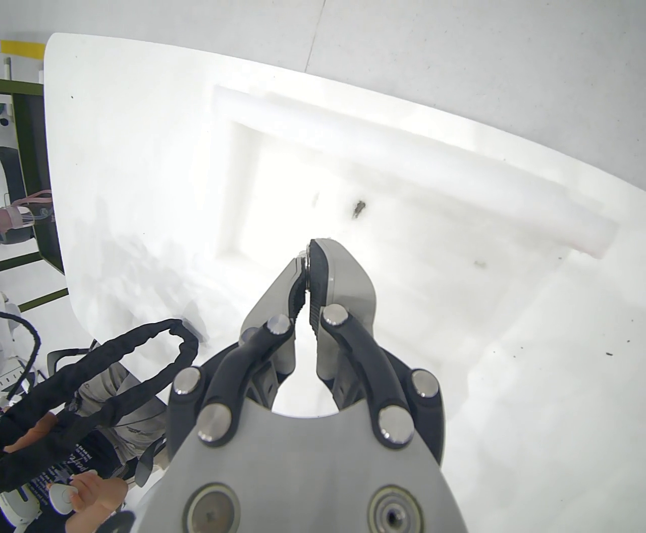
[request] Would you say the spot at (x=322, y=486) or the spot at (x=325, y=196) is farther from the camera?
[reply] Of the two, the spot at (x=322, y=486) and the spot at (x=325, y=196), the farther is the spot at (x=325, y=196).
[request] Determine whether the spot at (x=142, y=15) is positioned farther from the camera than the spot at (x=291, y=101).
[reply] yep
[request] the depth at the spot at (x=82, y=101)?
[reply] The camera is separated from the spot at (x=82, y=101) by 31.0 cm.
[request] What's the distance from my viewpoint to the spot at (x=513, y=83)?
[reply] The spot at (x=513, y=83) is at a depth of 13.5 cm.
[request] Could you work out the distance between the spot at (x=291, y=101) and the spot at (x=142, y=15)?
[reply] The spot at (x=291, y=101) and the spot at (x=142, y=15) sit about 132.6 cm from each other.
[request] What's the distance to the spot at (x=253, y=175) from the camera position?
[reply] The z-distance from the camera to the spot at (x=253, y=175) is 21.0 cm.
